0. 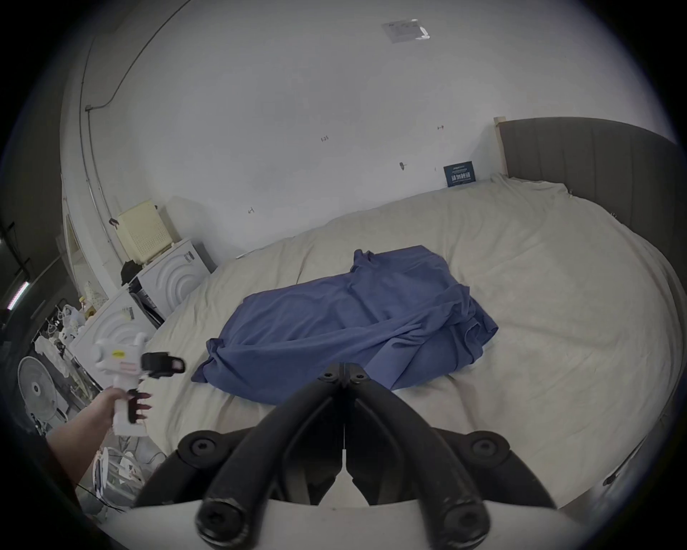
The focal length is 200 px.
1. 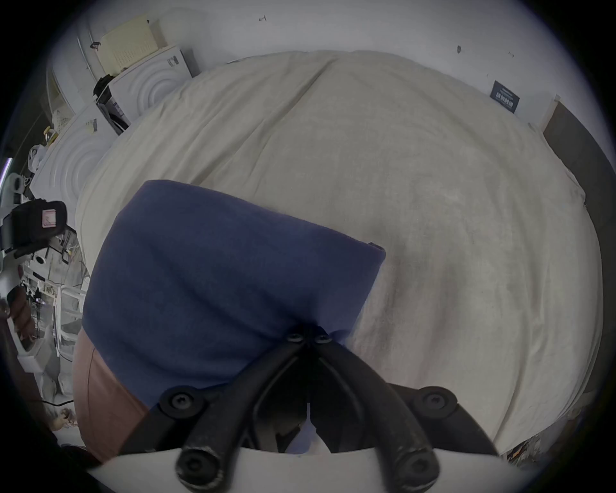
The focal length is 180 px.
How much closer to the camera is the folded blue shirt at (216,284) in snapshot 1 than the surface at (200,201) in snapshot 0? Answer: 114.0 cm
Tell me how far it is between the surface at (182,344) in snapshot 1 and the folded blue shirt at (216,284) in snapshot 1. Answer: 5.5 cm
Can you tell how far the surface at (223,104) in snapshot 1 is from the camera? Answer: 25.4 cm
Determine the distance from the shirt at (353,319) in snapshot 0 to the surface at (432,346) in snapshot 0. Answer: 15.9 cm
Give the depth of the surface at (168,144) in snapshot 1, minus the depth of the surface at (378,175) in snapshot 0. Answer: -78.4 cm
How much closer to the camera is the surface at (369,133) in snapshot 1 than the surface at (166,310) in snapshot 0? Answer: 81.7 cm
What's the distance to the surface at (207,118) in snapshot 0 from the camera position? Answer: 88.7 cm
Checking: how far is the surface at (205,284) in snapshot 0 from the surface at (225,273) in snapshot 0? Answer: 16.6 cm
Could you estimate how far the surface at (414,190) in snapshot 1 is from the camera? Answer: 14.3 cm
